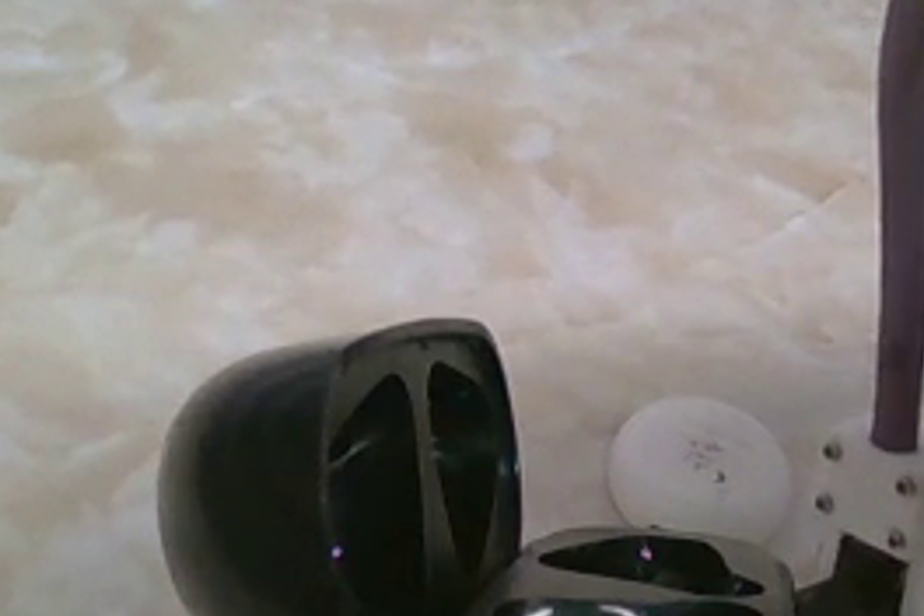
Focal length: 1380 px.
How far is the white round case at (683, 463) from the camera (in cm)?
37.0
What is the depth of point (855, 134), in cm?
53.4
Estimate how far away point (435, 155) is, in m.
0.470
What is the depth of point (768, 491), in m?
0.368
